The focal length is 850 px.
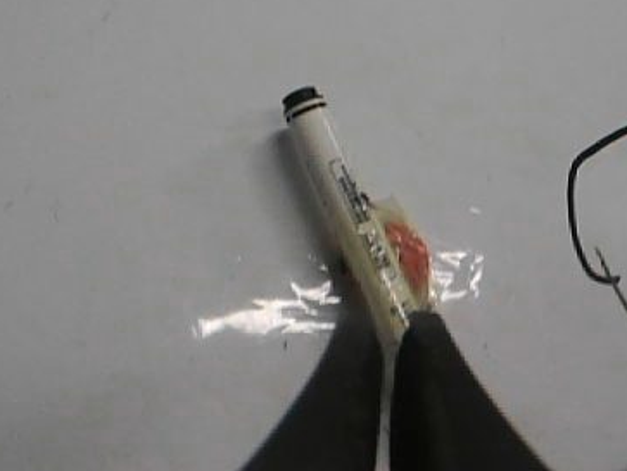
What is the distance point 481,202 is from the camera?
1.040 ft

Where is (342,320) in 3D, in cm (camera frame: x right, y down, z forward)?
(1.0, 2.9, 30.3)

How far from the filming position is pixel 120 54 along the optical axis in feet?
0.989

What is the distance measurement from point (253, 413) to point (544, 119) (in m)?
0.154

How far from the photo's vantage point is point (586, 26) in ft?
1.099

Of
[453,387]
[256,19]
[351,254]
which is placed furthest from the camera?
[256,19]

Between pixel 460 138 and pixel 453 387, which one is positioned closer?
pixel 453 387

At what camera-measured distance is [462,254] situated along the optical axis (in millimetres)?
313

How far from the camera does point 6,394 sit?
28.3 centimetres

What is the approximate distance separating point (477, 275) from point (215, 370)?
99mm

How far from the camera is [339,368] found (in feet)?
0.322

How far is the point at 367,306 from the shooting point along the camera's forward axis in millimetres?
305

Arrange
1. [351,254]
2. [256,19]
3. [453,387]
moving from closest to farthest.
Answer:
[453,387], [351,254], [256,19]

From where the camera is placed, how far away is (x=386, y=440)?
0.350 ft

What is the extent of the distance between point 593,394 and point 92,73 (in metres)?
0.213

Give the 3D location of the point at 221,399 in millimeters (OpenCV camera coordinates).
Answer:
(-29, 53, 293)

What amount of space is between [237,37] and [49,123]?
0.233 feet

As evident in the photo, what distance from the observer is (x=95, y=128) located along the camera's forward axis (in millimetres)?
297

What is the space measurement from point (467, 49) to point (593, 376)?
13.2 cm

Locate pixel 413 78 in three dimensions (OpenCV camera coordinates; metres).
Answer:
(0.038, -0.060, 0.319)

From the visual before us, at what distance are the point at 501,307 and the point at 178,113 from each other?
136mm

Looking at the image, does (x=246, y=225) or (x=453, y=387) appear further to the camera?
(x=246, y=225)
